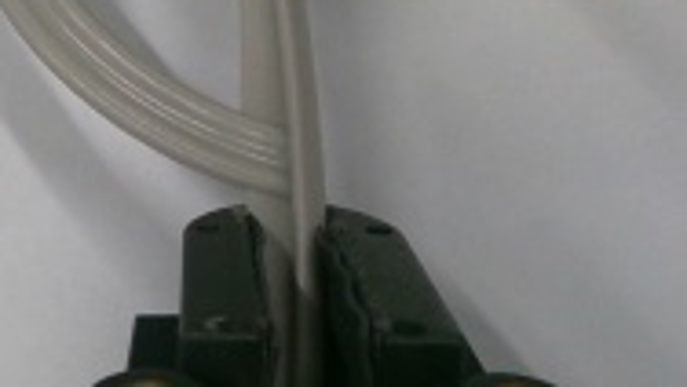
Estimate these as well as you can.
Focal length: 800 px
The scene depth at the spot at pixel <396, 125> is 13.5 cm.
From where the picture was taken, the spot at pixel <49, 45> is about 9.4 cm away.
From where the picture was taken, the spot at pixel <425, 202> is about 13.1 cm away.
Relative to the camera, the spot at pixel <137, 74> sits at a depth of 9.2 cm.
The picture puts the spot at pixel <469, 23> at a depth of 14.3 cm.
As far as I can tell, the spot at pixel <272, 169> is 9.5 cm from the camera.
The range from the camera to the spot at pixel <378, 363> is 7.0 cm.
